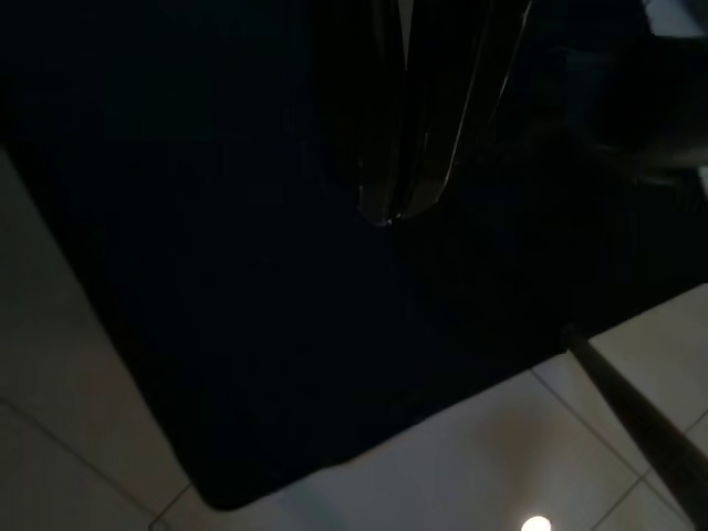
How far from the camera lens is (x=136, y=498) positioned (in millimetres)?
712

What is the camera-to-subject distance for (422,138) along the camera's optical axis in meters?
0.07

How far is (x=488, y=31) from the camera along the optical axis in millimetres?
60

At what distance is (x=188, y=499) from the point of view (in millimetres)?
715

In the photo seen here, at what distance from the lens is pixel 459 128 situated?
0.233 feet

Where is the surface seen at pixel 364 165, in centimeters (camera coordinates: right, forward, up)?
(0.2, 7.7, 1.9)

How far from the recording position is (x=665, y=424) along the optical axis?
1.415ft

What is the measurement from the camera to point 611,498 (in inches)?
31.43

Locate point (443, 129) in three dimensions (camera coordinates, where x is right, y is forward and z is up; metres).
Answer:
(0.015, 0.073, 0.024)

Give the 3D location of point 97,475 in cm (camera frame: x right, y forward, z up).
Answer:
(-41.5, 70.7, -33.0)

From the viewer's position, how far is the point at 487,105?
0.07 meters

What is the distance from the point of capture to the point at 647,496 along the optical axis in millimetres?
793
